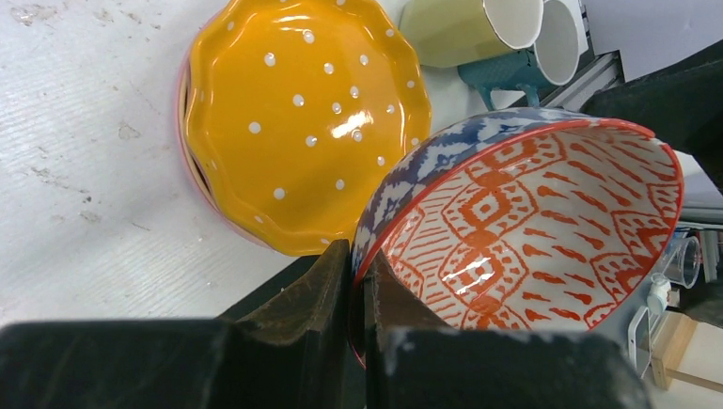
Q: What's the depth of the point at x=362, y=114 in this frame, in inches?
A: Roughly 12.6 inches.
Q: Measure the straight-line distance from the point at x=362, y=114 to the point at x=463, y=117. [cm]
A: approx 18.3 centimeters
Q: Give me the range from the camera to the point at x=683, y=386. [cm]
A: Around 209.5 centimeters.
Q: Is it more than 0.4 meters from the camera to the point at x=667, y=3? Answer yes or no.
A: yes
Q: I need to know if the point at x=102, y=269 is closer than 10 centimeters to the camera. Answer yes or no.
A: no
